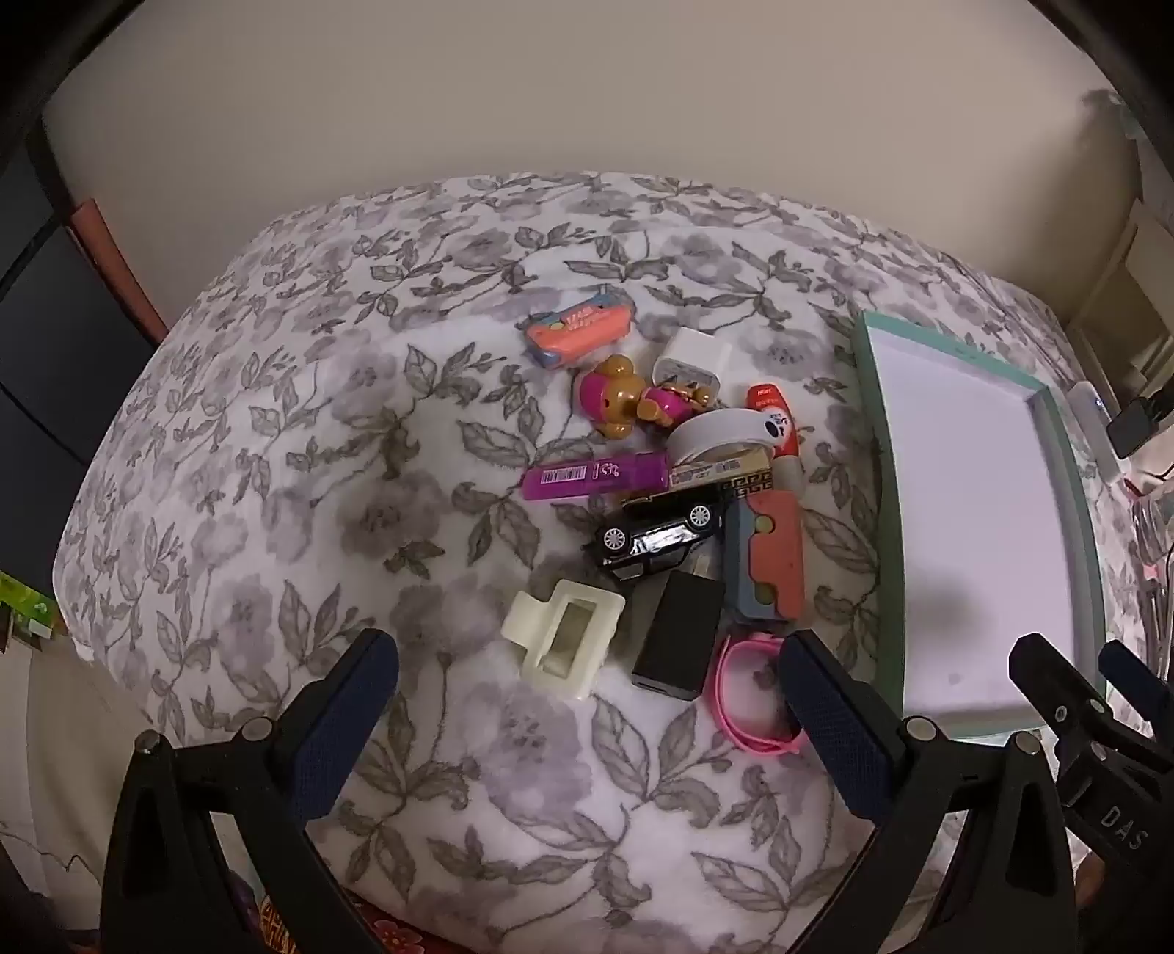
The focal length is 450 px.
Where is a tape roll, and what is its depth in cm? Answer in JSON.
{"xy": [723, 432], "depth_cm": 21.5}
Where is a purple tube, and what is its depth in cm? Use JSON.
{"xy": [629, 472], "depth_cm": 22.4}
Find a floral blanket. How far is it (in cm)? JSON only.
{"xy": [315, 459], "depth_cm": 27.9}
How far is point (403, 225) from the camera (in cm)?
42.3
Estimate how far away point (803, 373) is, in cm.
28.4
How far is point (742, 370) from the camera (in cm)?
28.7
